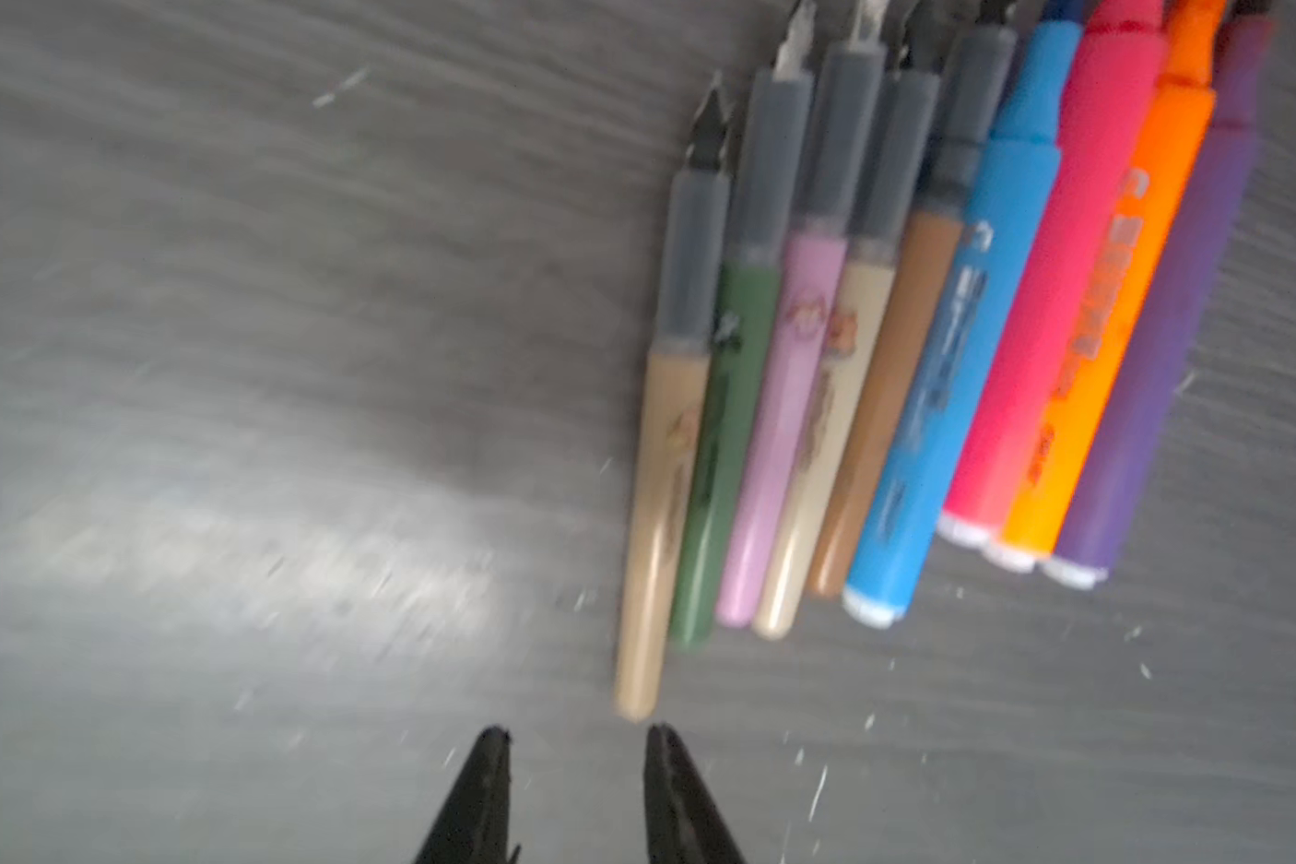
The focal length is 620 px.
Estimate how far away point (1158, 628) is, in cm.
18.4
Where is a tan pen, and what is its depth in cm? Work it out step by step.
Pixel: (705, 181)
Opposite edges: (629, 718), (718, 78)
Apparent size = √((718 - 629)² + (718 - 78)²) = 646 px
Physical size ≈ 12.7 cm
Distance from the camera = focal length · physical size / apparent size = 620 · 12.7 / 646 = 12.2 cm
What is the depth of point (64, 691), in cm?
12.1
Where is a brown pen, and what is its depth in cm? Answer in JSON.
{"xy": [982, 58], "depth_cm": 11.4}
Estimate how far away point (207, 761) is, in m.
0.13
